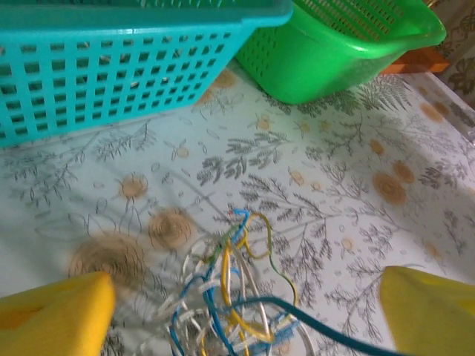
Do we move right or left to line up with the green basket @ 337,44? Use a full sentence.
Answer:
With respect to the fingers, the green basket @ 337,44 is located on the right.
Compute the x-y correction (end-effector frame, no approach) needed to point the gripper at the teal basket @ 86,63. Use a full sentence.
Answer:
To point right at the teal basket @ 86,63, I need to shift 0.077 m left and 0.061 m up.
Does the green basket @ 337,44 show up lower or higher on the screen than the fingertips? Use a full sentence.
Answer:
The green basket @ 337,44 is higher in the 2D image.
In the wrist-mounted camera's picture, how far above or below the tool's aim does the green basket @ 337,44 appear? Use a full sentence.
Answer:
Relative to where the jaws point in the wrist view, the green basket @ 337,44 is 0.069 m up.
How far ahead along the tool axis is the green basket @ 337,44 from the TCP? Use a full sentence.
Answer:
Moving straight along its axis, the tool tip reaches the level of the green basket @ 337,44 after 0.160 m.
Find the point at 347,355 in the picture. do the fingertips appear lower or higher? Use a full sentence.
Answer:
In the picture, the fingertips appear higher than the point at 347,355.
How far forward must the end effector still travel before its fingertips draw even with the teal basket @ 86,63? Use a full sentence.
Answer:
Only counting the approach direction, the teal basket @ 86,63 is forward of the fingertip plane by 0.081 m.
